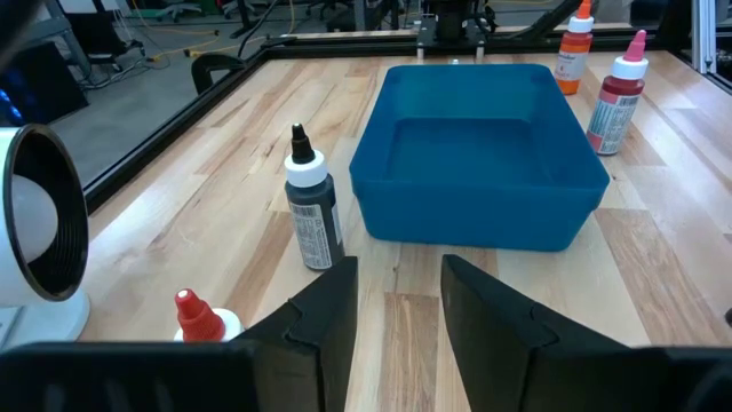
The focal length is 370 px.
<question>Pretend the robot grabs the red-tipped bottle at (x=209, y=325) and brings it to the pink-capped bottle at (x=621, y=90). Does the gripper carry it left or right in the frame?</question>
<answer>right</answer>
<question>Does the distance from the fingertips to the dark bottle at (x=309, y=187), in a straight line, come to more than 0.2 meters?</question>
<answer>nope</answer>
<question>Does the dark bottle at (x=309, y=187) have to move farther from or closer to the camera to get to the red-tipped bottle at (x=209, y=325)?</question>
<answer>closer</answer>
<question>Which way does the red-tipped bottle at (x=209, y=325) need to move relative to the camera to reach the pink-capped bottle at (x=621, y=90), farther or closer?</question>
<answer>farther</answer>
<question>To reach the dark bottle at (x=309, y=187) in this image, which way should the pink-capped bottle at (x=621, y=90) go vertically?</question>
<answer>down</answer>
